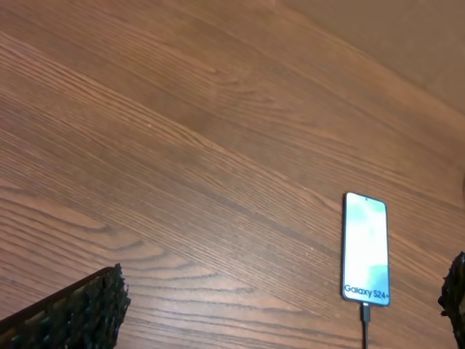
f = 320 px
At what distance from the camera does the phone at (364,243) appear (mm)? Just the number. 457
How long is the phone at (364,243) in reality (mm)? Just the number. 152
